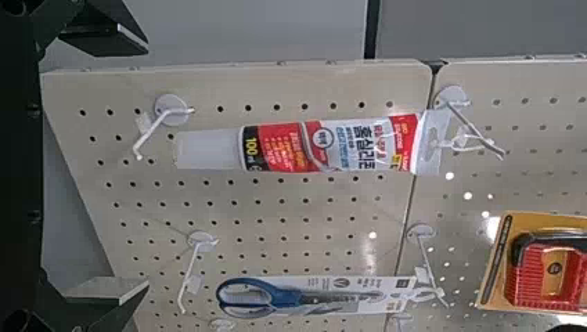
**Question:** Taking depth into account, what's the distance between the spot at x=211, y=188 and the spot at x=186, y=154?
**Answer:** 127 millimetres.

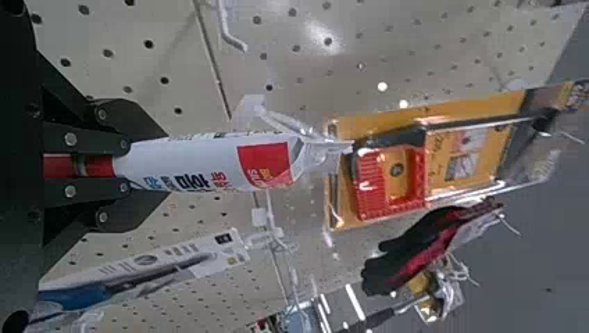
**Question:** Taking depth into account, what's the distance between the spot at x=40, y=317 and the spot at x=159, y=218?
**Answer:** 125 millimetres.

